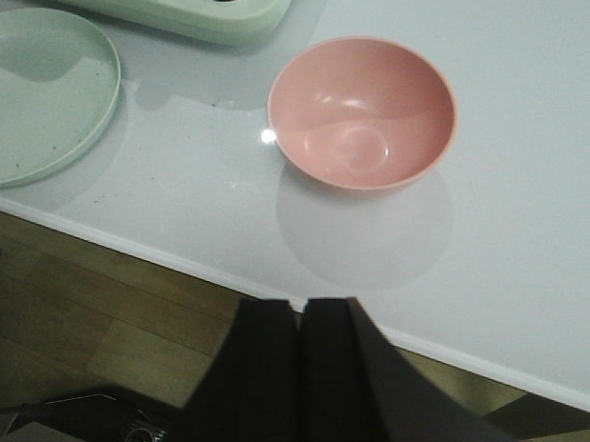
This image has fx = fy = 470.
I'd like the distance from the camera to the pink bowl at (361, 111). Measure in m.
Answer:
I'd estimate 0.393 m.
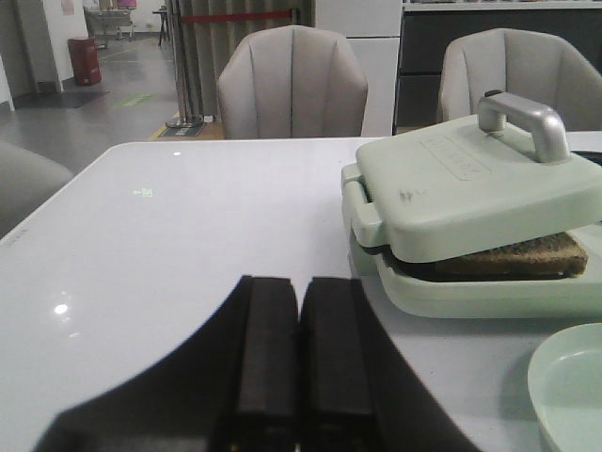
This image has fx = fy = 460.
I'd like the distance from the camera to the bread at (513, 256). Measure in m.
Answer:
I'd estimate 0.351 m.
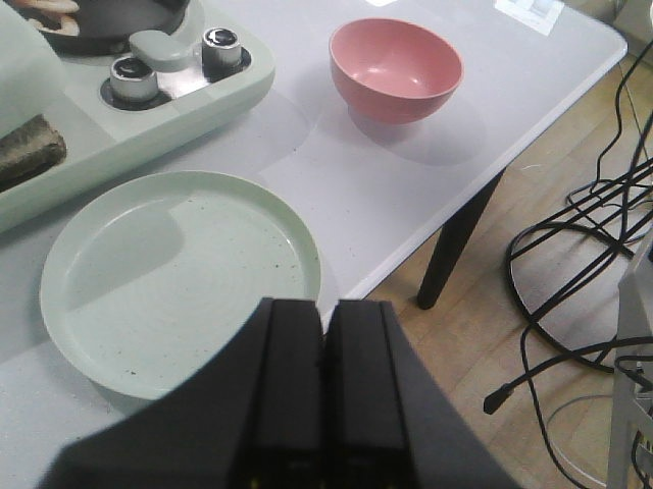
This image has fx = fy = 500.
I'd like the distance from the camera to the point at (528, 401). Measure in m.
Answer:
I'd estimate 1.219 m.
